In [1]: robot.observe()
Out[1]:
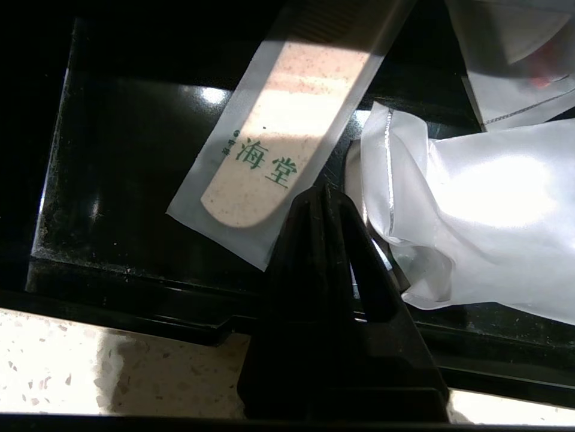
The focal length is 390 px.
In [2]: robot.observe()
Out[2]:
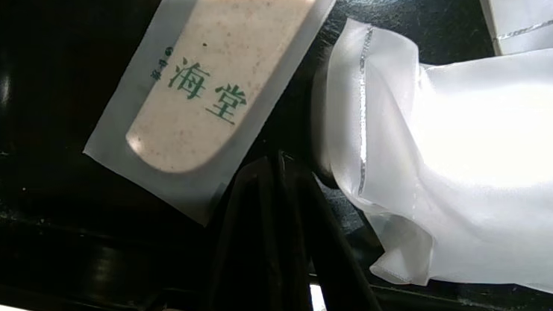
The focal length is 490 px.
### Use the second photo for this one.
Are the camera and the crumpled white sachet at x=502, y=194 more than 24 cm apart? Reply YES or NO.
NO.

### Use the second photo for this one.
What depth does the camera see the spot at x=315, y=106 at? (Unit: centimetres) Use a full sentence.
The image puts the spot at x=315, y=106 at a depth of 12.1 cm.

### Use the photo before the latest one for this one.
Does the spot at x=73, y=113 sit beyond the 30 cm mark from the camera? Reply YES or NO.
NO.

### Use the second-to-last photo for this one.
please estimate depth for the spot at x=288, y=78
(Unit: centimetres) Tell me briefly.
The spot at x=288, y=78 is at a depth of 14.1 cm.

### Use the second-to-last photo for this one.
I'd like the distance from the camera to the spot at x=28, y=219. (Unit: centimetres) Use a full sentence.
The z-distance from the camera to the spot at x=28, y=219 is 14.5 cm.

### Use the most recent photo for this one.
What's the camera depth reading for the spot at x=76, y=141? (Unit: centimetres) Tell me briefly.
The camera depth at the spot at x=76, y=141 is 13.0 cm.

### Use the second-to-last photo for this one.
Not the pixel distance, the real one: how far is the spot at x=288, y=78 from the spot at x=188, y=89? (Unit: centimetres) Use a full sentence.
In the real scene, the spot at x=288, y=78 and the spot at x=188, y=89 are separated by 3.8 cm, point to point.

